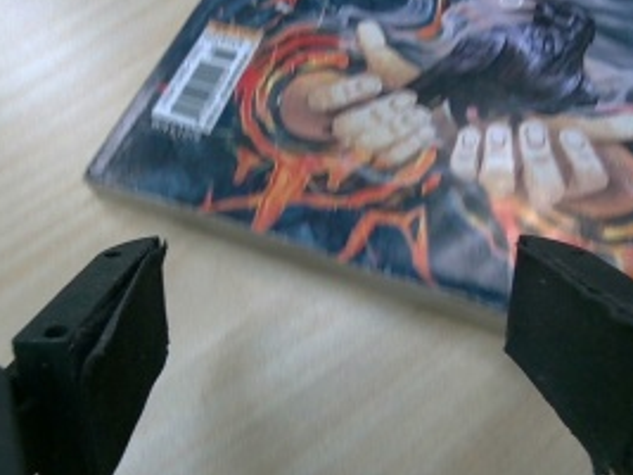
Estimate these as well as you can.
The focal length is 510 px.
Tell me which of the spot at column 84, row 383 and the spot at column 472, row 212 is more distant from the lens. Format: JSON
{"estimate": "spot at column 472, row 212"}
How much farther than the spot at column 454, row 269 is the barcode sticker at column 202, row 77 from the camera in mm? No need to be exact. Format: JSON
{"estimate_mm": 27}
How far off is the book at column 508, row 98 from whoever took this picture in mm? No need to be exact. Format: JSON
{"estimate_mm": 145}
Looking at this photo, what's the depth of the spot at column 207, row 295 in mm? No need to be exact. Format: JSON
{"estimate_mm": 135}
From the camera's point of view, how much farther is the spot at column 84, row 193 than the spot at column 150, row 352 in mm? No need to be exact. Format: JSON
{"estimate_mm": 64}
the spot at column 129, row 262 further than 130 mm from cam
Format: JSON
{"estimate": false}
